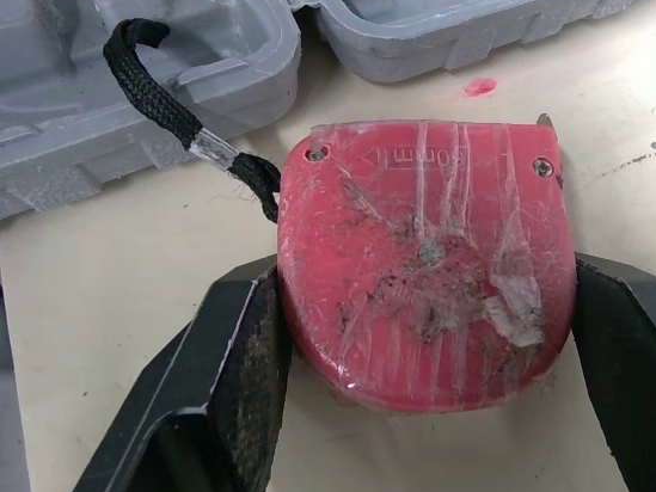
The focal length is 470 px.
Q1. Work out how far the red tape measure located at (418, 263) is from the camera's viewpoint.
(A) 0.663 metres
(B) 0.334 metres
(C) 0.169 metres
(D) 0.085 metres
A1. D

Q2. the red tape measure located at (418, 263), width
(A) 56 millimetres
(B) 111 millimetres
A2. A

